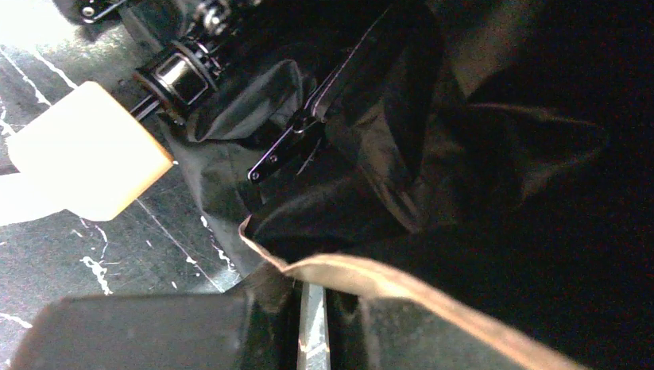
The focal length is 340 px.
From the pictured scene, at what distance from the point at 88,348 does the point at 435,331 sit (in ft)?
0.102

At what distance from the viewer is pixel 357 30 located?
0.149m

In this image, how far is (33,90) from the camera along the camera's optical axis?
0.355 ft

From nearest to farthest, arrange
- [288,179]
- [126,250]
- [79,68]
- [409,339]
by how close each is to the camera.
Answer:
[409,339] → [79,68] → [126,250] → [288,179]

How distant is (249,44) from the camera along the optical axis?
0.131 m

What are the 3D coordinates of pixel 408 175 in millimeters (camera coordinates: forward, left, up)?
(142, -33, 4)

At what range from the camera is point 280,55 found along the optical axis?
0.455ft

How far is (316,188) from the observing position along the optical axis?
144mm

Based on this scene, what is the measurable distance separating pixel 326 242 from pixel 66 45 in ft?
0.357

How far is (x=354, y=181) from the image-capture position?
14.5 cm

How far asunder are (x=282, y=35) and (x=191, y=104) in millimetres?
46

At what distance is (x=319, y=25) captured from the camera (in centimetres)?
14.3

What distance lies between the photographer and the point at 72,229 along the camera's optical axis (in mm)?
123

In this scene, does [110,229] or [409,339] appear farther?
[110,229]

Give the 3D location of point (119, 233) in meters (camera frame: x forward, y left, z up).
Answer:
(0.132, 0.081, -0.019)

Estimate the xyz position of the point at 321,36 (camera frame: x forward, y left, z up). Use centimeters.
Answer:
(14.4, 0.2, 6.2)

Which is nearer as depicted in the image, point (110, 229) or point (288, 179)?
point (110, 229)

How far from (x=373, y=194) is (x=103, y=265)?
111 millimetres

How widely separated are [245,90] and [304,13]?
0.039 m

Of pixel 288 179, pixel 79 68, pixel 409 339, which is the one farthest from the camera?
pixel 288 179

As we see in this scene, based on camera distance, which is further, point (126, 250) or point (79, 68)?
point (126, 250)

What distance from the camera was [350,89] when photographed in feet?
0.482

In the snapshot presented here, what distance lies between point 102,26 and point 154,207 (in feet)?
0.221
